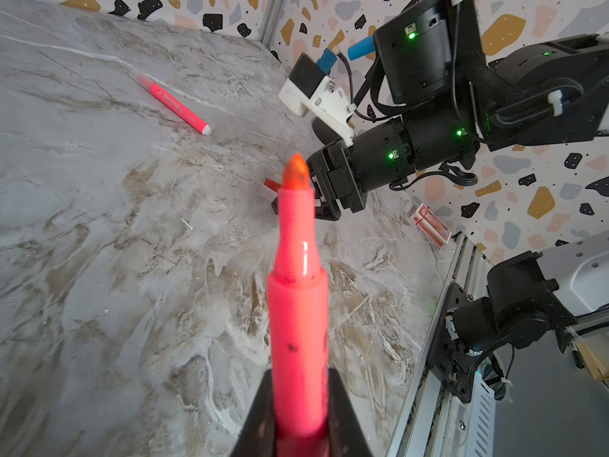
deeper object, the spot at pixel <547, 296> vs the spot at pixel <221, 321>: the spot at pixel <547, 296>
the spot at pixel <29, 352> camera distance: 175 mm
the spot at pixel <208, 256> distance from viewpoint: 280 mm
the spot at pixel <5, 19> depth value: 332 mm
